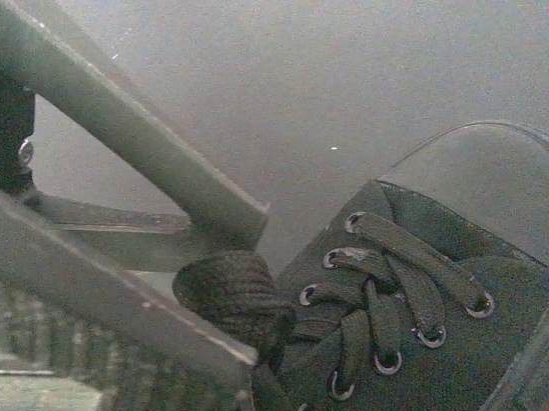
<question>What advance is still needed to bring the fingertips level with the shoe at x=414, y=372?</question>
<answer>1.7 centimeters from the fingertips.</answer>
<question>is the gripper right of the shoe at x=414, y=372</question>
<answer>no</answer>
